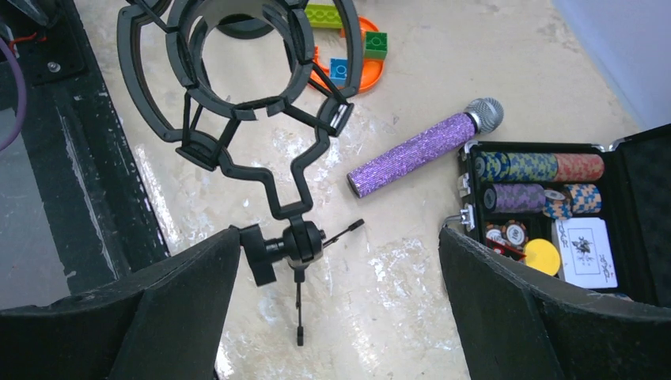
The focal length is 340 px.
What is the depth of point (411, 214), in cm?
46.5
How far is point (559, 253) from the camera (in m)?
0.447
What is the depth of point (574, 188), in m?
0.454
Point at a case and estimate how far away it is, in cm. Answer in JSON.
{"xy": [634, 182], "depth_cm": 45.7}
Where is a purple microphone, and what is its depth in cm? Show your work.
Location: (443, 138)
Opposite edges: (420, 134), (433, 159)
Apparent size = sqrt((433 - 420)**2 + (159 - 134)**2) = 28 px
Actual size ~ 3.8 cm
Distance from the camera = focal length * actual size / apparent size = 340 * 3.8 / 28 = 46.1 cm
